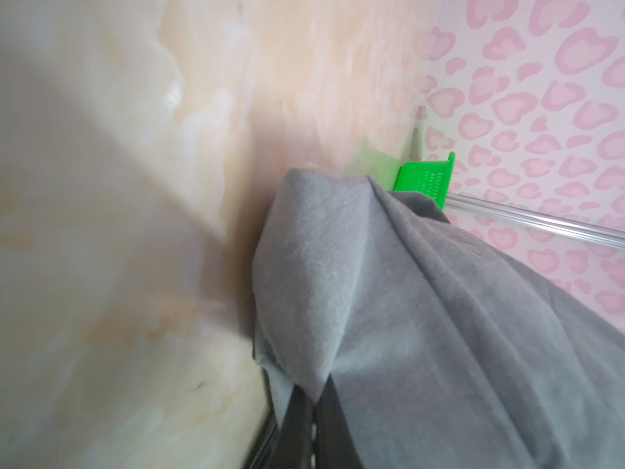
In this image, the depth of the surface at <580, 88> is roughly 47.4 centimetres.
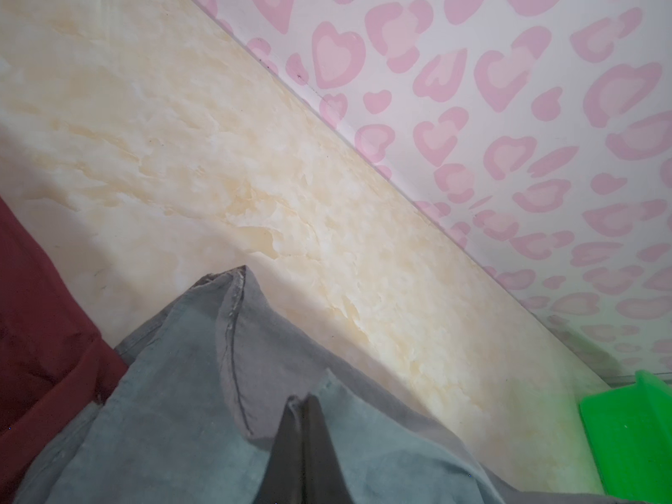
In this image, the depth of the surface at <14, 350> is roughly 11.4 centimetres.
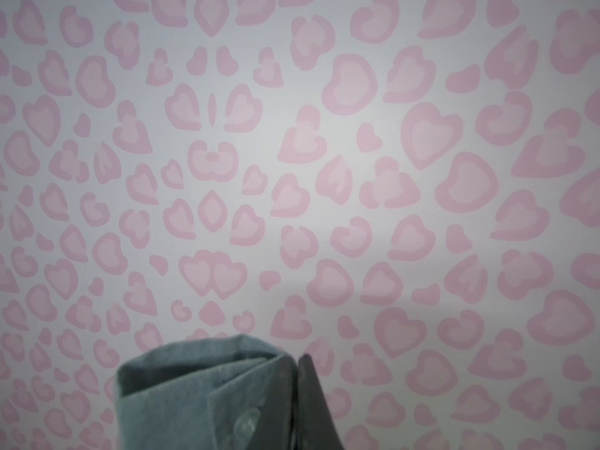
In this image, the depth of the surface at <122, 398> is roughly 9.8 centimetres.
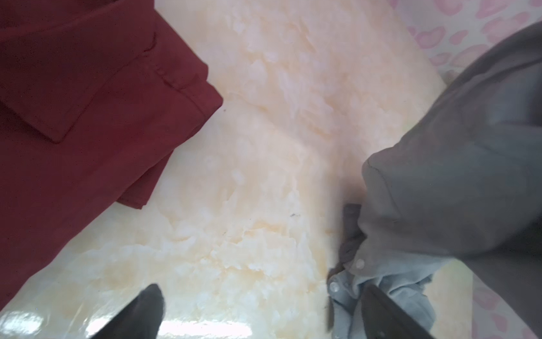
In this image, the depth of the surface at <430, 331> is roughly 45.5 centimetres.
